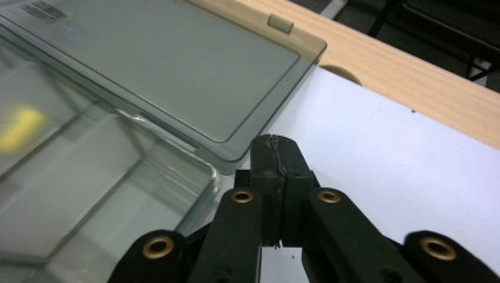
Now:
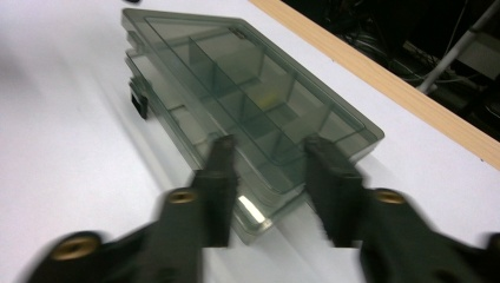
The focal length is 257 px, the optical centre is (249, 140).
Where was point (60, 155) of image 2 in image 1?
out of view
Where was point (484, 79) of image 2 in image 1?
out of view
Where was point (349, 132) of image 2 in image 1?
[167, 172]
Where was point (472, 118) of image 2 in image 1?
[392, 20]
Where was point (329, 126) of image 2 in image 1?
[135, 163]
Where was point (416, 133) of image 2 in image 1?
[318, 96]
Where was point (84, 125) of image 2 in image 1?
out of view
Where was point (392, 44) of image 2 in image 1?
out of view
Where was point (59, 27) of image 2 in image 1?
out of view
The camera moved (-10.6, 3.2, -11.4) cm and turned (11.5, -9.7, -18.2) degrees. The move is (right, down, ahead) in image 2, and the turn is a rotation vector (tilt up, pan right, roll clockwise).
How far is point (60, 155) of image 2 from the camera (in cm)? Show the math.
Same point in image 1: out of view, so can't triangulate
Estimated depth ≈ 20.2 cm
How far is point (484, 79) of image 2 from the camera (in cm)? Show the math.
Same point in image 1: out of view, so can't triangulate
Estimated depth ≈ 145.7 cm
